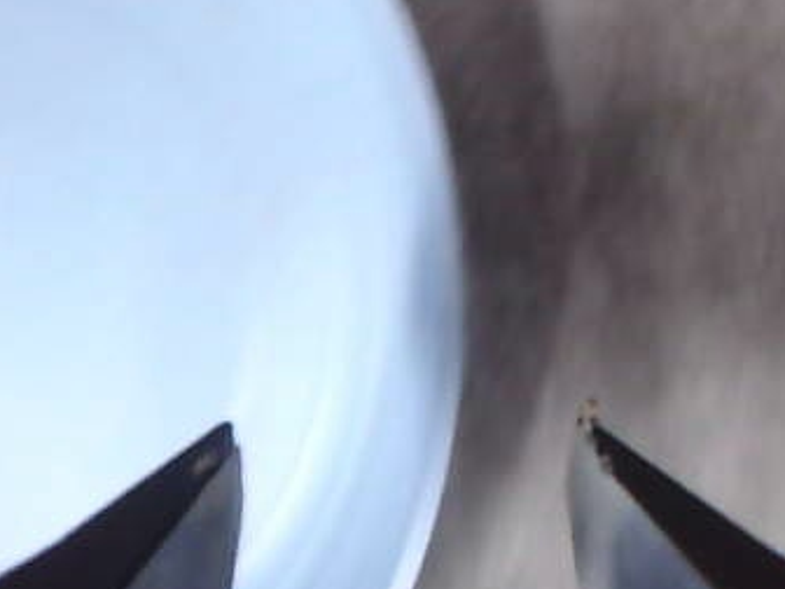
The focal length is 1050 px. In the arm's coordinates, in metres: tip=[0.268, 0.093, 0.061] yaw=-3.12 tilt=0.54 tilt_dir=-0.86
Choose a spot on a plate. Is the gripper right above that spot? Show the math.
Plate: at (47, 167)
Spot straight below the gripper: (519, 443)
Error right in the image ≈ -0.086 m
Error up in the image ≈ 0.046 m
Image right, in the arm's axes = (cos(yaw), sin(yaw)) = (cos(-3.12), sin(-3.12)) = (-1.000, -0.022)
Image up, in the arm's axes = (-sin(yaw), cos(yaw)) = (0.022, -1.000)
Move = error right · image right + error up · image up = -0.086 · (-1.000, -0.022) + 0.046 · (0.022, -1.000) = (0.087, -0.044) m
Target = tip + move = (0.268, 0.093) + (0.087, -0.044) = (0.355, 0.049) m
Length of the move = √(0.087² + (-0.044)²) = 0.097 m
Lined up (within 0.02 m)? 0.097 ≥ 0.02, so no
